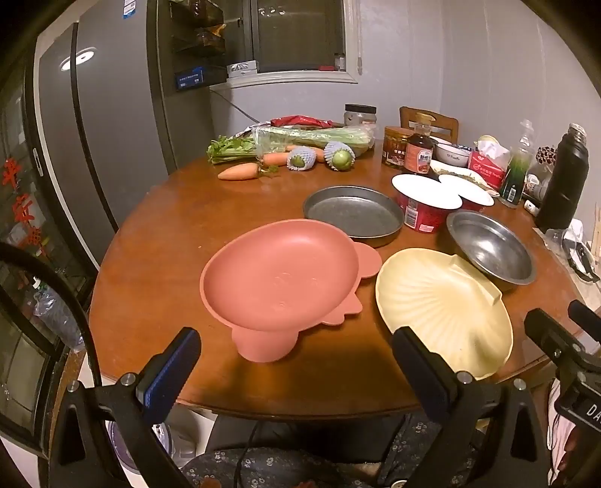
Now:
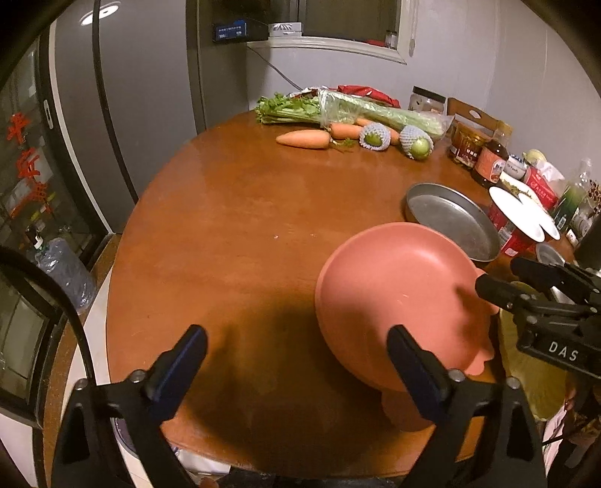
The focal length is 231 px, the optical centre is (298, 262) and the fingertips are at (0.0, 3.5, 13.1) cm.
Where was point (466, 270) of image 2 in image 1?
[344, 246]
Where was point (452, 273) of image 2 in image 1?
[332, 250]
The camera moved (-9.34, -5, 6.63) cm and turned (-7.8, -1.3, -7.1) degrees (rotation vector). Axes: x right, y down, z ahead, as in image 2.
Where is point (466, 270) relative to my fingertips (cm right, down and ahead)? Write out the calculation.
Same point in image 1: (344, 246)
Lens distortion: too large to triangulate
Estimated depth ≈ 16.8 cm
Right of the camera ≈ 15.2 cm
Down from the camera ≈ 0.8 cm
From the fingertips = (right, down, depth) - fingertips = (15.2, 0.8, 16.8) - (0.0, 3.5, 13.1) = (15.2, -2.7, 3.7) cm
Would the fingertips close on that exact spot? no
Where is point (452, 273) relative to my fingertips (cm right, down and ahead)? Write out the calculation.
Same point in image 1: (332, 250)
Lens distortion: too large to triangulate
Estimated depth ≈ 17.6 cm
Right of the camera ≈ 14.0 cm
Down from the camera ≈ 1.0 cm
From the fingertips = (right, down, depth) - fingertips = (14.0, 1.0, 17.6) - (0.0, 3.5, 13.1) = (14.0, -2.5, 4.5) cm
Would the fingertips close on that exact spot? no
